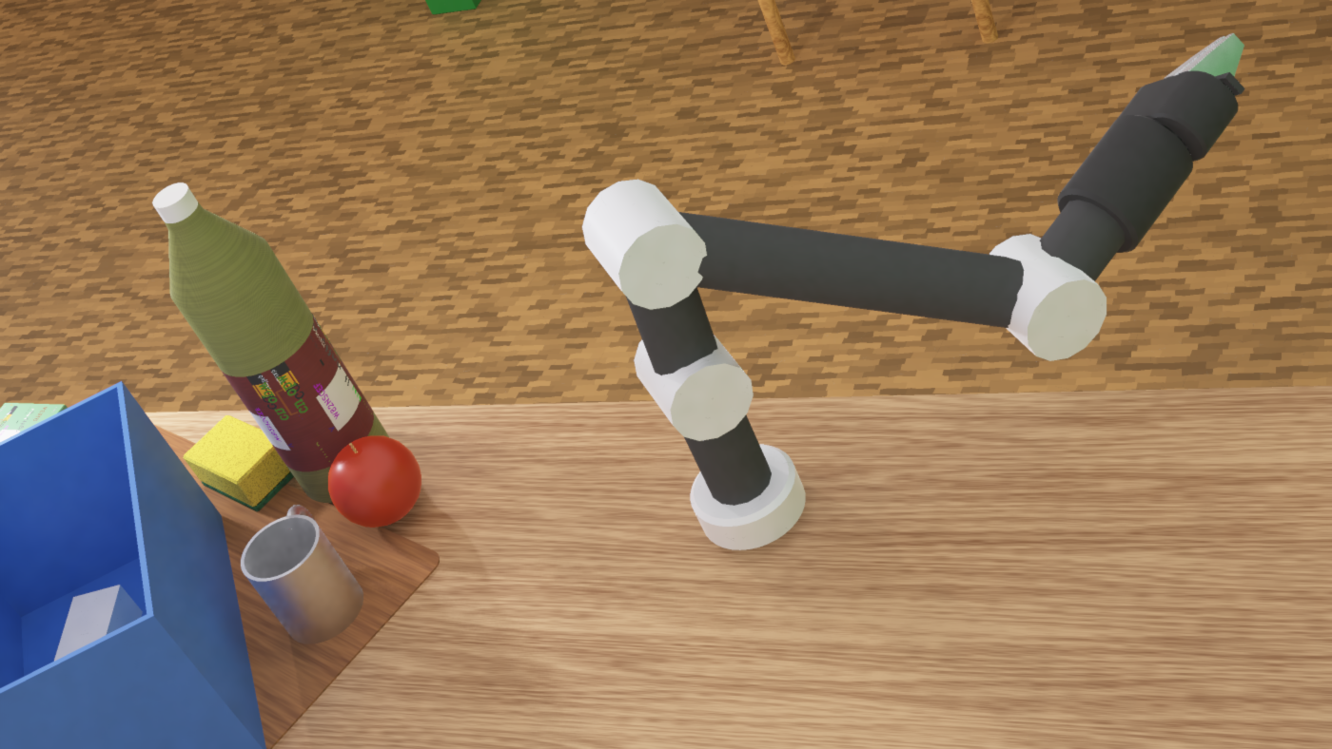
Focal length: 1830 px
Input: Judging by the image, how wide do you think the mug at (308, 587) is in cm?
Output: 7
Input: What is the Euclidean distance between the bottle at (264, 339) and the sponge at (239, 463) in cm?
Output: 18
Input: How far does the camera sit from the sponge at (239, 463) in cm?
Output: 160
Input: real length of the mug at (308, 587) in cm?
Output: 10
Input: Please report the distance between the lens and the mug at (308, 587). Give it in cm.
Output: 142
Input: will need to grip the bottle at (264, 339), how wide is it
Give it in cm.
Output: 9
